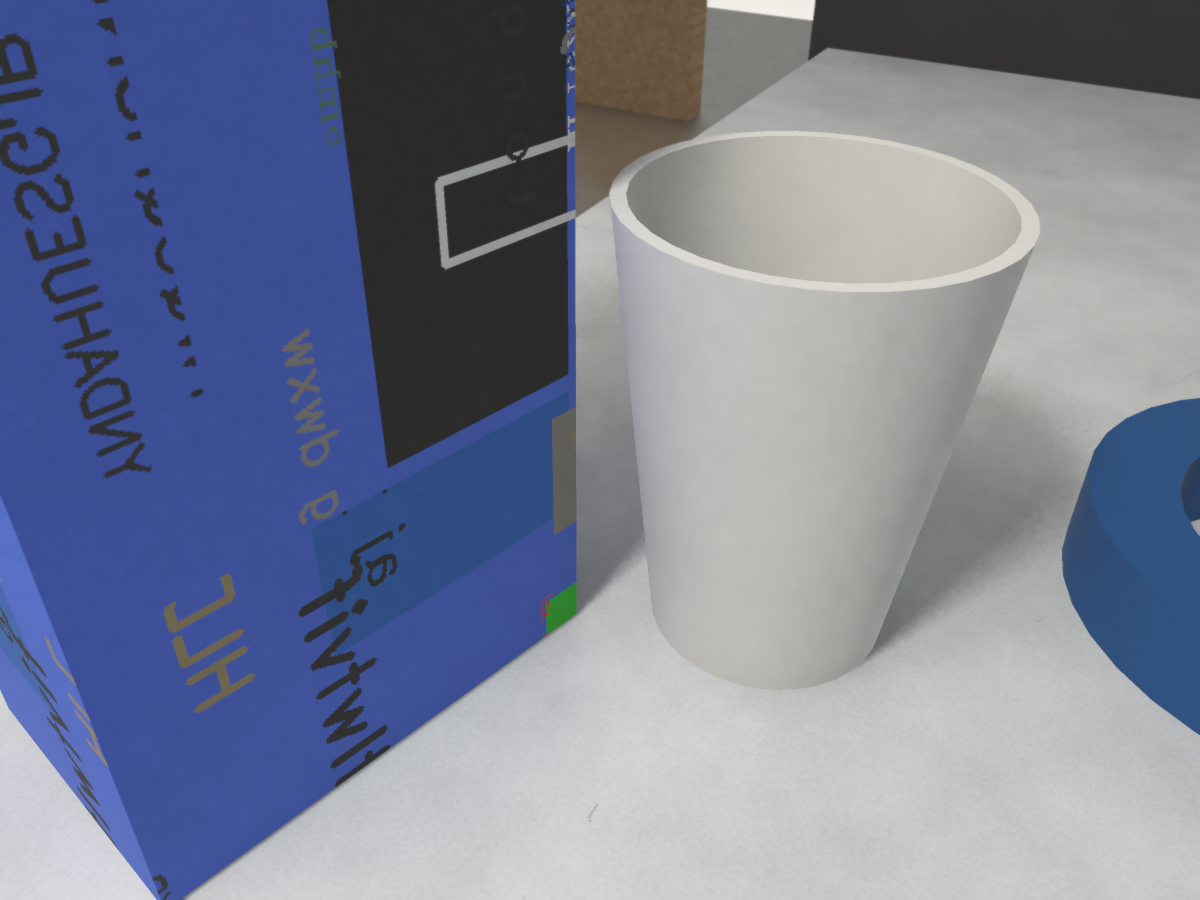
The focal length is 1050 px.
Operator: If you measured straight from point (448, 406) to the cup seen at (801, 379) with a ruler, what would you get? No need to be exact. Reply in plain English.
Robot: The distance is about 0.06 meters.
Operator: If you measured straight from point (843, 533) to point (90, 59) with a ruler, what would you get? No need to be exact. Reply in plain English.
Robot: The distance is about 0.14 meters.
Operator: If you measured straight from point (195, 407) to point (653, 352) with a ruler, what would you get? No need to be exact. Reply in plain English.
Robot: The distance is about 0.08 meters.
Operator: If you measured straight from point (731, 184) to point (1162, 645) with a ruler, what would you get? No need to be exact. Reply in plain English.
Robot: The distance is about 0.13 meters.
